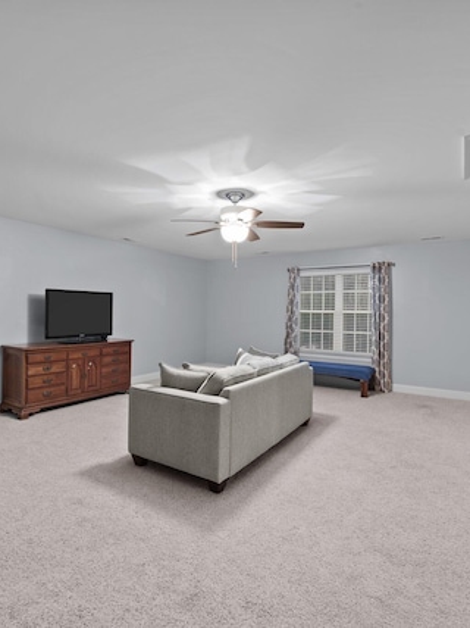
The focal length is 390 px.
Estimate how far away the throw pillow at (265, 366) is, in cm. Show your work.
Endpoints: (243, 361), (282, 366)
True size ~ 36.5 cm
Size in the image = sqrt((282 - 243)**2 + (366 - 361)**2) = 39 px
Distance = focal length * true size / size in the image = 390 * 36.5 / 39 = 365.0 cm
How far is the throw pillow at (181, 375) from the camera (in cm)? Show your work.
Endpoints: (158, 365), (209, 375)
True size ~ 42.0 cm
Size in the image = sqrt((209 - 158)**2 + (375 - 365)**2) = 52 px
Distance = focal length * true size / size in the image = 390 * 42.0 / 52 = 315.0 cm
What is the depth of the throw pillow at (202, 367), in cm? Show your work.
Endpoints: (181, 365), (223, 366)
True size ~ 35.3 cm
Size in the image = sqrt((223 - 181)**2 + (366 - 365)**2) = 42 px
Distance = focal length * true size / size in the image = 390 * 35.3 / 42 = 327.8 cm
